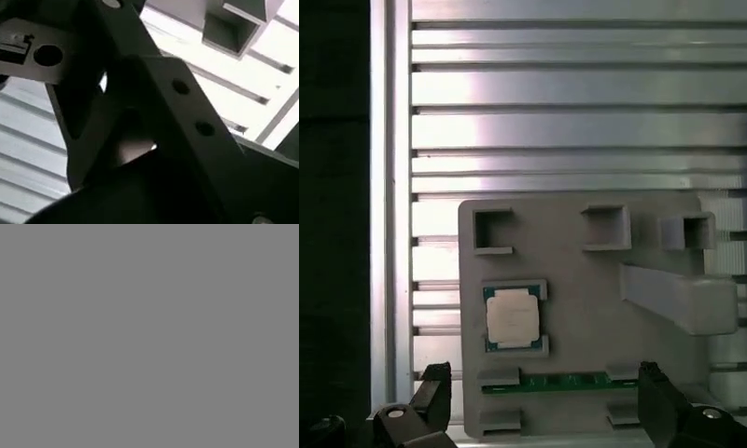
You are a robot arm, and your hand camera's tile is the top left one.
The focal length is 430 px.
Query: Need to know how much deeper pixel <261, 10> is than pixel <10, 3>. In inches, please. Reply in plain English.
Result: I'd say 8.0 inches.
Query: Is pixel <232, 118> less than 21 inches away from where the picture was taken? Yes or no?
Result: yes
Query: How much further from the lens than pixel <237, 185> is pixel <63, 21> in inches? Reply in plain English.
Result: Around 1.3 inches, I think.
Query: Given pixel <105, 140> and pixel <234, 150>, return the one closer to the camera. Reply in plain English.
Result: Pixel <234, 150>, it seems.
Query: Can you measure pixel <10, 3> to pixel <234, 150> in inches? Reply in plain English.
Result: Around 2.2 inches.
